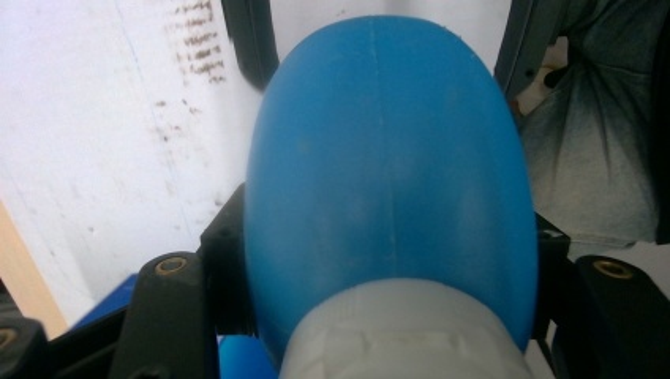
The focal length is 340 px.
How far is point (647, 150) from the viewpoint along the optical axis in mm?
358

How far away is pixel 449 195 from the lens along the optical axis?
0.225 feet

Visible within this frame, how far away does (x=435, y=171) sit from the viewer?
6.9 cm

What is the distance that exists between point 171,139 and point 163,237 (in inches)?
4.35

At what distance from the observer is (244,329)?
0.084 meters

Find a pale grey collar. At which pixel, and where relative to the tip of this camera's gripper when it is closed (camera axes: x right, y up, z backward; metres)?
[403,332], offset (0.001, -0.014, 0.061)

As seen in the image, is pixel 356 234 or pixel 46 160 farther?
pixel 46 160

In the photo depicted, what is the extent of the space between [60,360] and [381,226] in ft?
0.217

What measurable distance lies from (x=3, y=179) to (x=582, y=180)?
0.623 metres

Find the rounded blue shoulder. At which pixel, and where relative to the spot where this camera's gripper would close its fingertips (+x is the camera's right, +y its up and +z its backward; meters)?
(387, 176), offset (0.001, 0.010, 0.045)

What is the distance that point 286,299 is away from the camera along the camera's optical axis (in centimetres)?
7.0

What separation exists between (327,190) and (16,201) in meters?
0.447

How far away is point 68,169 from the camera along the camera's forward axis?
1.114 feet

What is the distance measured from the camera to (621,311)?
61mm

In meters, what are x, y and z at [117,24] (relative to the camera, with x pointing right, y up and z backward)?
(-0.179, 0.136, -0.279)

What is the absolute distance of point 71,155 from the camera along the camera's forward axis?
333 millimetres

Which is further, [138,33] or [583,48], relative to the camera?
[583,48]

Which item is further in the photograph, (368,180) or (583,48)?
(583,48)

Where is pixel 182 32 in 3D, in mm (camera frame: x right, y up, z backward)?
(-124, 128, -276)
